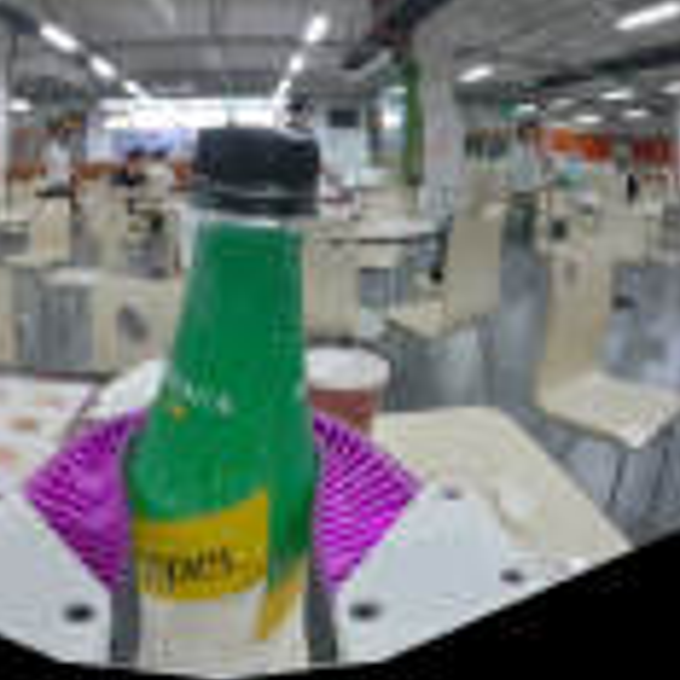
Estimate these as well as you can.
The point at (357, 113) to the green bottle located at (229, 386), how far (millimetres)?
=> 7842 millimetres.
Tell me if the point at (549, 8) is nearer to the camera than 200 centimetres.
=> No.
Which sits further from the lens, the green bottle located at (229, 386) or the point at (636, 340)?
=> The point at (636, 340).
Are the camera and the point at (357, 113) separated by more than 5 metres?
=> Yes.
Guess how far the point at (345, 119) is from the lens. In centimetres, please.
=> 713.8 centimetres.
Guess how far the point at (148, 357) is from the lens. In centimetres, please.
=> 81.1 centimetres.
